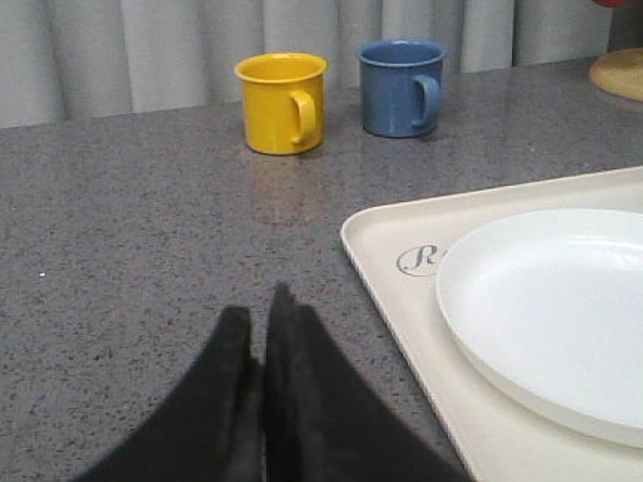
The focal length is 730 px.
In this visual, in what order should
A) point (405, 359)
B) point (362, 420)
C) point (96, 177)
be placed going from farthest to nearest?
point (96, 177) → point (405, 359) → point (362, 420)

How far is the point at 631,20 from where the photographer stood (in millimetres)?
824

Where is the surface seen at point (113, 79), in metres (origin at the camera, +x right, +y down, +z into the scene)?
(-0.208, -0.162, 0.713)

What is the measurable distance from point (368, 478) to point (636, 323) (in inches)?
14.40

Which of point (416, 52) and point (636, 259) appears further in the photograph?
point (416, 52)

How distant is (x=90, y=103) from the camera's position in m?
0.722

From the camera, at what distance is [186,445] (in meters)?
0.077

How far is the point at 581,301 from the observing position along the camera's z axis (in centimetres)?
41.9

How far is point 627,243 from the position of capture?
457 millimetres

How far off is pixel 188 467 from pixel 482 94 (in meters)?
0.702

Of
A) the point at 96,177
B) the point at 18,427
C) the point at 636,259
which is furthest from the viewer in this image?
the point at 96,177

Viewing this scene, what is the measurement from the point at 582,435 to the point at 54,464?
0.765ft

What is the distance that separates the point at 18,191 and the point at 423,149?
335 mm

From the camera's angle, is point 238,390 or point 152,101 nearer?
point 238,390

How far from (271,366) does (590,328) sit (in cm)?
31.8

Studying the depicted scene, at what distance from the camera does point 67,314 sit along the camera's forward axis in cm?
42.5

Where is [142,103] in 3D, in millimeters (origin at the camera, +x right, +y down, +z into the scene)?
(-181, -139, 719)

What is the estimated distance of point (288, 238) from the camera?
49.4 cm

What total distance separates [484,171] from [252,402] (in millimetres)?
500

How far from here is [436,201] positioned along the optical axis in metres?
0.509

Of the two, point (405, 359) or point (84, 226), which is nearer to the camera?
point (405, 359)

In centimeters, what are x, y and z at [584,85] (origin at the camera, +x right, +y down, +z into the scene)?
(26.0, -15.5, 73.9)

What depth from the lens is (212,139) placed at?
65.8cm
